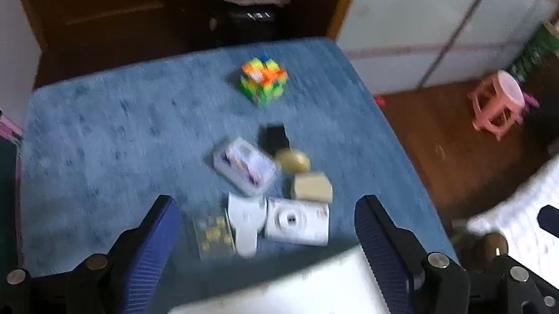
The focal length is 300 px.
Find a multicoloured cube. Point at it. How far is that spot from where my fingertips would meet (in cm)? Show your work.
Where the fingertips would meet: at (263, 200), depth ~ 13.1 cm
Multicoloured cube: at (264, 80), depth ~ 48.7 cm
Ahead = object depth - fingertip depth = 48.7 - 13.1 = 35.6 cm
Right of the fingertips ~ 0.0 cm
Down from the fingertips ~ -10.2 cm
Total distance = sqrt(ahead**2 + right**2 + down**2) = sqrt(35.6**2 + 0.0**2 + (-10.2)**2) = 37.0 cm
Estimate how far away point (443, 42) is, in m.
1.251
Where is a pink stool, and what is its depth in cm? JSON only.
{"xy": [497, 100], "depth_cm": 134.0}
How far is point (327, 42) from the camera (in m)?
0.642
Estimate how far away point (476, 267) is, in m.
0.549
